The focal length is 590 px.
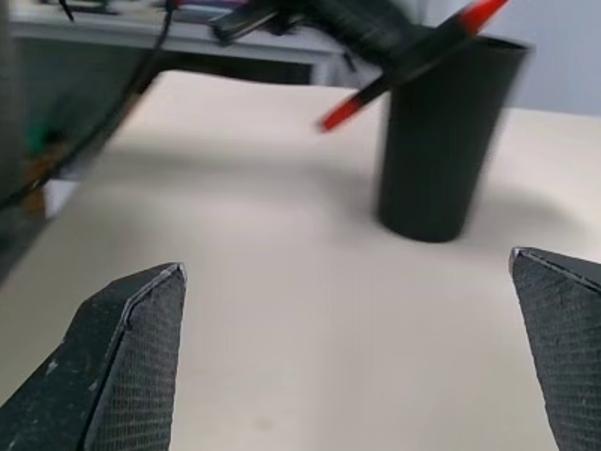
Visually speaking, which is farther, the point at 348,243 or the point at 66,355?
the point at 348,243

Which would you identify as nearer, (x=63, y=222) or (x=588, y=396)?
(x=588, y=396)

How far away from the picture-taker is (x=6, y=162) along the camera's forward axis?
89.3 centimetres

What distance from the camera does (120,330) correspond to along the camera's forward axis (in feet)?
0.232

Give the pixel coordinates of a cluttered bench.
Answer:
(119, 12)

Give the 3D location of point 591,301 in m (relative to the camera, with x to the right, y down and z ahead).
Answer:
(0.038, 0.010, 0.077)

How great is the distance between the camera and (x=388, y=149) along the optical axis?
1.163 ft

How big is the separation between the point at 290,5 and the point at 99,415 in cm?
28.2

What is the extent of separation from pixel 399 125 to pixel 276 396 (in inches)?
7.10

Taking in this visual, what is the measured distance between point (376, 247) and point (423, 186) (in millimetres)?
45

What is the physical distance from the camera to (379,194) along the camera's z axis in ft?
1.232

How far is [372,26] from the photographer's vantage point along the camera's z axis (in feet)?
0.974

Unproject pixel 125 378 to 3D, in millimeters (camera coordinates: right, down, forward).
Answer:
(-20, 18, 68)

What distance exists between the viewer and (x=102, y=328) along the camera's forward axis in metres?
0.071

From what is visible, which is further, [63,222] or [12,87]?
[12,87]

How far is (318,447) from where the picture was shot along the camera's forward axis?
20.1 centimetres

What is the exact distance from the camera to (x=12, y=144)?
0.893 m

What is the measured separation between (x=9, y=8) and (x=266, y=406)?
82.2 centimetres
